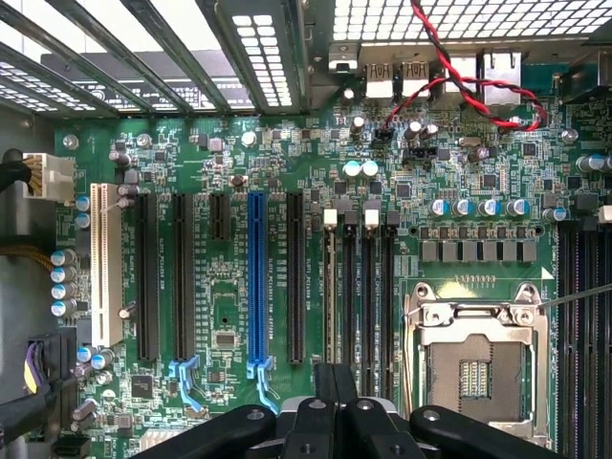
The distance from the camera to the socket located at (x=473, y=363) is 7.9 inches.
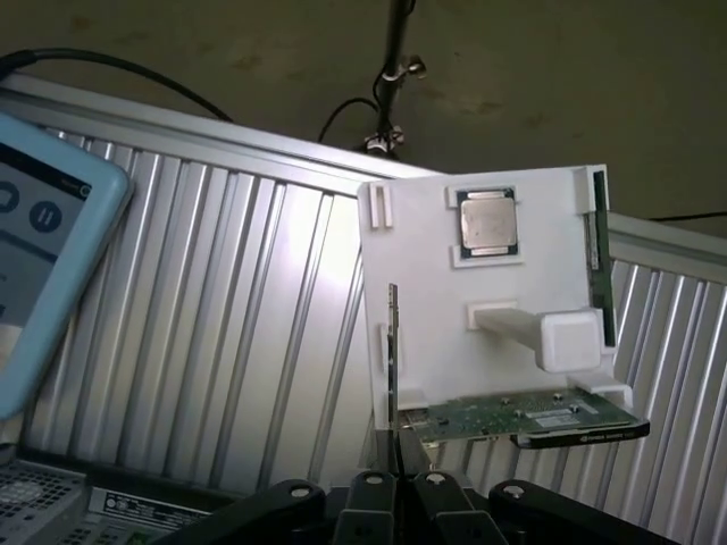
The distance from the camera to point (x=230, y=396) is 14.4 inches.
